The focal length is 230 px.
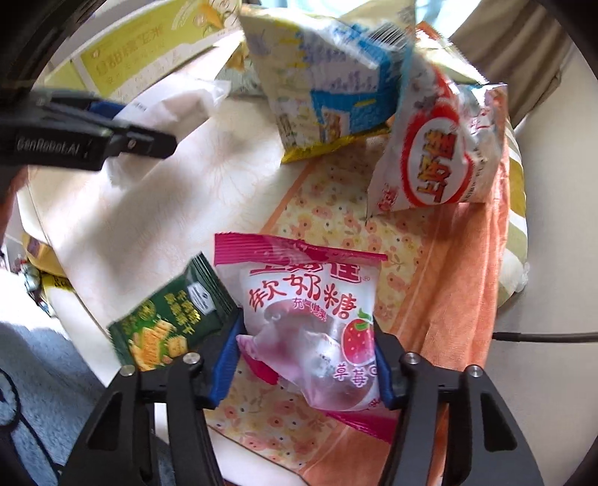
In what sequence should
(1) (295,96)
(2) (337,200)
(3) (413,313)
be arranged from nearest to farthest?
(1) (295,96) < (3) (413,313) < (2) (337,200)

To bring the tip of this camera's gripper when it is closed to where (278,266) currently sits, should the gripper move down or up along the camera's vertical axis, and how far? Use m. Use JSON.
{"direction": "up", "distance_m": 0.031}

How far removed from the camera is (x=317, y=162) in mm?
171

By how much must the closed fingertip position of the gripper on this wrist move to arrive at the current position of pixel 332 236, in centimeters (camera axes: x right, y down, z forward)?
(2.1, -4.9, 2.4)

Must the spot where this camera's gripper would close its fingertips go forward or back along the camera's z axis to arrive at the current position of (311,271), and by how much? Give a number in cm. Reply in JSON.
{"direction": "back", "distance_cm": 2.6}

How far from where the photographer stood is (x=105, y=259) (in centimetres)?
14.0

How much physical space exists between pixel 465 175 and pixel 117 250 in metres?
0.24

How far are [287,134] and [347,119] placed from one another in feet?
0.16

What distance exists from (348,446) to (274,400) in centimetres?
5.4

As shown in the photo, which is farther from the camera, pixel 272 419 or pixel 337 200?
pixel 337 200

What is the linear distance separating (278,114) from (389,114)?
0.212ft

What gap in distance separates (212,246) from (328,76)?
124 mm

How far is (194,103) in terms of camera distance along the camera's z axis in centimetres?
11.5

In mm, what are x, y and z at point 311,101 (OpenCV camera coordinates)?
(6, -78, 98)

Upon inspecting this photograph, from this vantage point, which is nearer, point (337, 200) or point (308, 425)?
point (308, 425)

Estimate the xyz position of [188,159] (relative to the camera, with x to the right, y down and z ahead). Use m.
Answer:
(-0.096, -0.084, 0.170)

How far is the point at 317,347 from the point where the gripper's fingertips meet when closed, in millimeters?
44

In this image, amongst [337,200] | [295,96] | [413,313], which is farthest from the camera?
[337,200]

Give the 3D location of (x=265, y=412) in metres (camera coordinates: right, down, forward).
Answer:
(-0.022, 0.097, 0.117)

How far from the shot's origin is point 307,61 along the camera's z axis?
2.80 inches

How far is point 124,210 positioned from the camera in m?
0.15

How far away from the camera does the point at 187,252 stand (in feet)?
0.48

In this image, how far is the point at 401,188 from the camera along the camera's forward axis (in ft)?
0.40

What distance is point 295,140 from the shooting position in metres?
0.14

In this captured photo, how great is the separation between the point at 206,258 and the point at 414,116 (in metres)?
0.15

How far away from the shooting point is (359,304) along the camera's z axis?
0.09 meters

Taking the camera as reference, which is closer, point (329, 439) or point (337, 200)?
point (329, 439)
